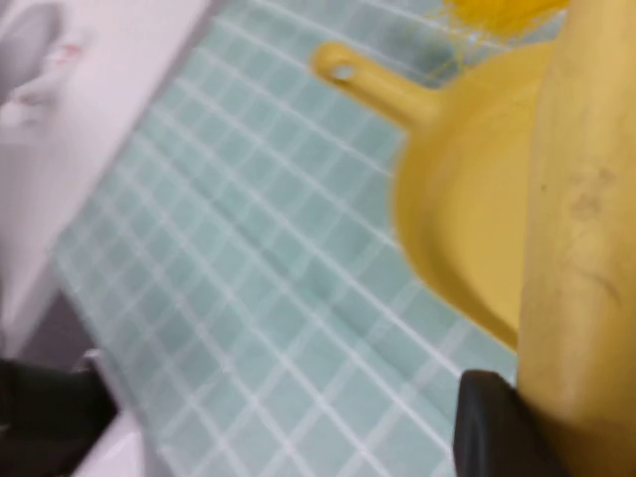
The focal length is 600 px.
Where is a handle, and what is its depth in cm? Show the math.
Position in the image: (404, 101)
Edges: (366, 103), (383, 68)
Size in pixels = √((383 - 366)² + (103 - 68)²) = 39 px
Physical size ≈ 2.7 cm
Depth = focal length × physical size / size in pixels = 600 × 2.7 / 39 = 41.5 cm
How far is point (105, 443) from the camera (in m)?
0.53
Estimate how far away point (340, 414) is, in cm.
40.9
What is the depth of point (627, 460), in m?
0.09
